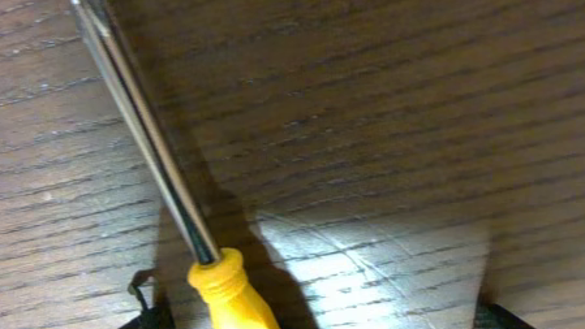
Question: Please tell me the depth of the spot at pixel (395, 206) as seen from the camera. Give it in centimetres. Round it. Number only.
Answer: 8

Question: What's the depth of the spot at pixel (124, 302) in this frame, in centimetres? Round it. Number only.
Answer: 9

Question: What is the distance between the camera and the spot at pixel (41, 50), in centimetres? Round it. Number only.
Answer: 7

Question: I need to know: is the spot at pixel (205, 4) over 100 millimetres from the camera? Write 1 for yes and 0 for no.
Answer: 0

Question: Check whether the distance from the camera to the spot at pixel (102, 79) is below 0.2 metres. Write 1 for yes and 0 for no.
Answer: 1

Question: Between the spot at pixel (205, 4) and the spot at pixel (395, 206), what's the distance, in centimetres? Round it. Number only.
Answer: 5

